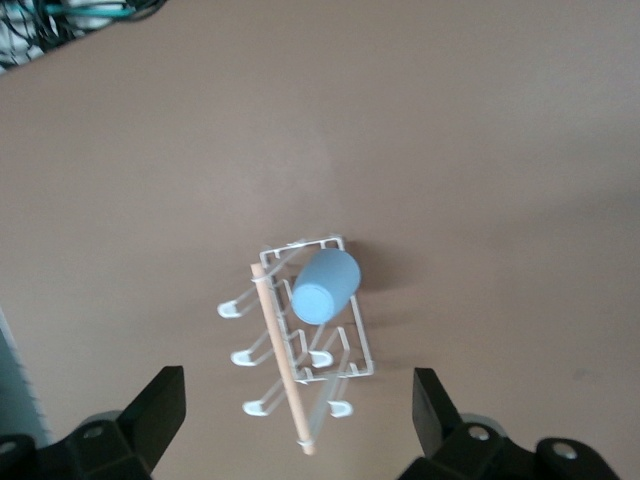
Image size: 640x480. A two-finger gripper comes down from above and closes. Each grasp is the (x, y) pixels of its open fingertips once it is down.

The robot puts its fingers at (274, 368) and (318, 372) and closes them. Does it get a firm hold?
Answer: Yes

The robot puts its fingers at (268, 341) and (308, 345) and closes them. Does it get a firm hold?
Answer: Yes

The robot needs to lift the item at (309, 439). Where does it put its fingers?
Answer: [[274, 359], [315, 369]]

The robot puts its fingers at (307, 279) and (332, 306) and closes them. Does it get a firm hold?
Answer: No

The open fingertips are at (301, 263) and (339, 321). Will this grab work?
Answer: Yes

